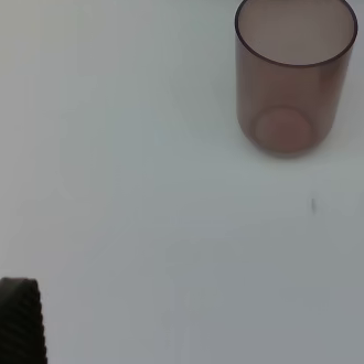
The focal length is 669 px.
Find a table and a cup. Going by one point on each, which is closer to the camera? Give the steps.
Table: pixel (71, 138), depth ≈ 46.2 cm
Cup: pixel (296, 67), depth ≈ 36.5 cm
Depths: 36.5 < 46.2
Answer: cup
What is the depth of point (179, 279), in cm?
39.7
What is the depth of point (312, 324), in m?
0.380
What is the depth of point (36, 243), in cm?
41.3
